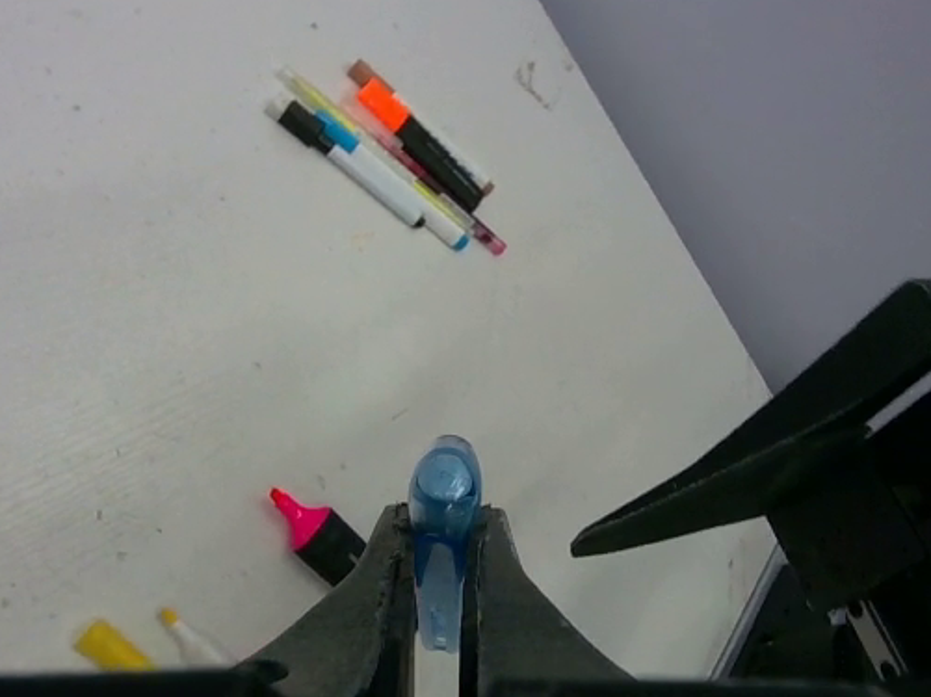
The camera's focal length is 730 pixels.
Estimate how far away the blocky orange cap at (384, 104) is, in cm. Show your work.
True size ≈ 3.4 cm
Edge pixels: (365, 85), (404, 124)
Size in the image = sqrt((404 - 365)^2 + (124 - 85)^2) = 55 px
Distance = focal length * true size / size in the image = 730 * 3.4 / 55 = 45.1 cm
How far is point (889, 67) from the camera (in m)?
0.60
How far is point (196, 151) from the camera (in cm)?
37.5
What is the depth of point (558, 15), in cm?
72.7
